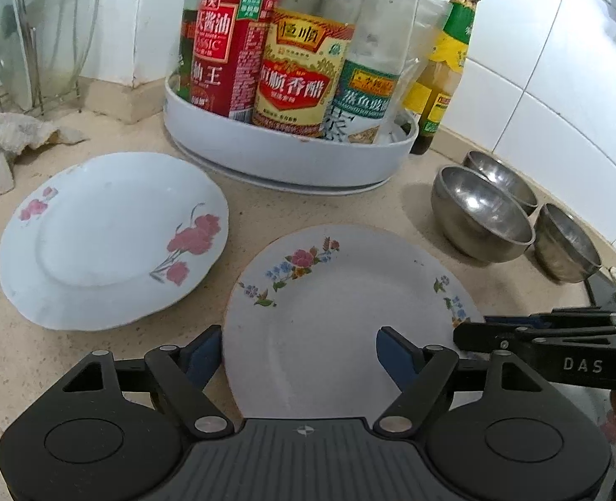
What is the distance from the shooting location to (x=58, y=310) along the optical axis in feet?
0.43

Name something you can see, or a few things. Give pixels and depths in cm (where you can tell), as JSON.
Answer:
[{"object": "rose plate", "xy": [113, 240], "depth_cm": 18.3}, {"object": "table", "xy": [389, 202], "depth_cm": 30.9}, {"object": "rag", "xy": [1, 151]}, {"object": "flowered plate", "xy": [347, 311], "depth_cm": 18.2}]

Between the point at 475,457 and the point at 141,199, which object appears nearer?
the point at 475,457

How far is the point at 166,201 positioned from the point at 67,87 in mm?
279

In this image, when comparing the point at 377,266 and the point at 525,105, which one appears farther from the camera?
the point at 525,105

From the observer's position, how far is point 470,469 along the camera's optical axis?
0.04 meters

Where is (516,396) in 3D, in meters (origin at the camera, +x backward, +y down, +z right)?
(-0.060, 0.037, 0.053)

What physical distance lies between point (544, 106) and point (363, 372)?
48.3 centimetres

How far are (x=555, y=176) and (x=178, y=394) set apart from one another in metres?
0.58

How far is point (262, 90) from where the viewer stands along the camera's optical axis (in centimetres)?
22.2

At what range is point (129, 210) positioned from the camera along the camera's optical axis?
20.5 cm

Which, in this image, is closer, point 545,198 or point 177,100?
point 177,100

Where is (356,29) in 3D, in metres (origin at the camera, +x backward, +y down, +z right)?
(-0.208, -0.182, 0.040)

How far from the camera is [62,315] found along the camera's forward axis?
0.424ft

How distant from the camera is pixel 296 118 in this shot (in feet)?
0.76

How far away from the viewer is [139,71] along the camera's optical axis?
0.29 m

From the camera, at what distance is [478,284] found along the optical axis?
0.26 metres

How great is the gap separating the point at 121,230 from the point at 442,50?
1.320 ft
